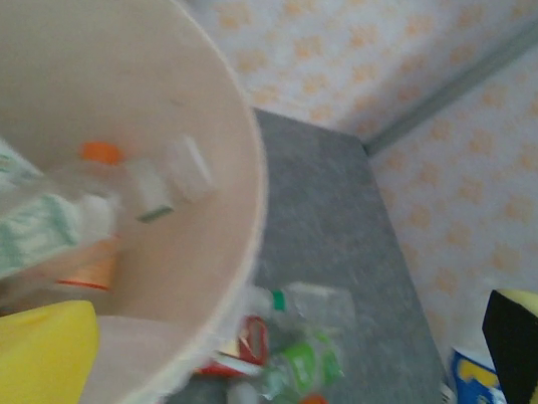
Suppose a depth sensor read the orange-capped bottle at (99,156) as exactly as far away as the green-and-white bottle at (17,228), and the reading for the green-and-white bottle at (17,228) was accurate. Was the reading for the orange-capped bottle at (99,156) too high or too low?
[A] too low
[B] too high
Answer:
A
Pulling the green-and-white bottle at (17,228) toward the side edge of the photo it's closest to: left or right?
[A] right
[B] left
Answer:
B
With fake shallow focus locked on the nearest part of the scene, which of the green-and-white bottle at (17,228) or the orange-capped bottle at (99,156) would look crisper?
[A] the green-and-white bottle
[B] the orange-capped bottle
Answer:
A
